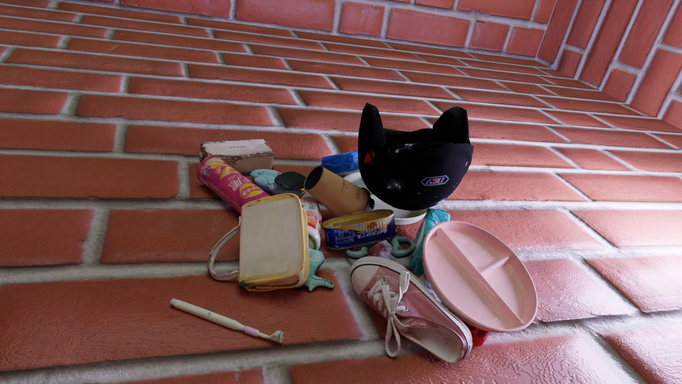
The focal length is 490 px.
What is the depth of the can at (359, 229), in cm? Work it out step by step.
Edge pixels: (325, 236), (395, 224)
Physical span across the view ≈ 14.3 cm
Span in pixels = √((395 - 325)² + (236 - 224)²) = 71 px
Distance = focal length · physical span / span in pixels = 490 · 14.3 / 71 = 98.7 cm
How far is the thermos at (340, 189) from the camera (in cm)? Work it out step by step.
Edge pixels: (306, 177), (366, 208)
Physical span across the view ≈ 14.4 cm
Span in pixels = √((366 - 306)² + (208 - 177)²) = 68 px
Distance = focal length · physical span / span in pixels = 490 · 14.4 / 68 = 103.8 cm
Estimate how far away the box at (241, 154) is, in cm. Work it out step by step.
Edge pixels: (200, 159), (273, 155)
Physical span across the view ≈ 18.0 cm
Span in pixels = √((273 - 200)² + (159 - 155)²) = 73 px
Distance = focal length · physical span / span in pixels = 490 · 18.0 / 73 = 120.8 cm
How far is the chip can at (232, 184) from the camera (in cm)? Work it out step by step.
Edge pixels: (200, 162), (251, 201)
Physical span across the view ≈ 13.8 cm
Span in pixels = √((251 - 200)² + (201 - 162)²) = 64 px
Distance = focal length · physical span / span in pixels = 490 · 13.8 / 64 = 105.7 cm
